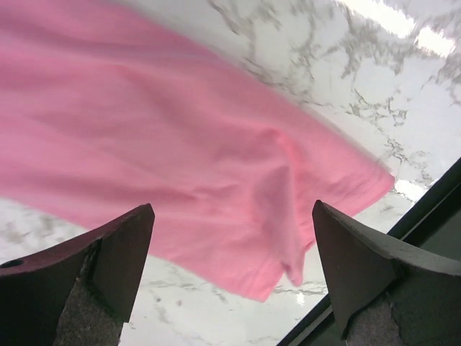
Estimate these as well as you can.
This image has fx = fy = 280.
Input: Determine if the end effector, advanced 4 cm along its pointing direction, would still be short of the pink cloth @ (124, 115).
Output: yes
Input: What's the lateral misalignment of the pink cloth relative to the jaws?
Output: left 8.3 cm
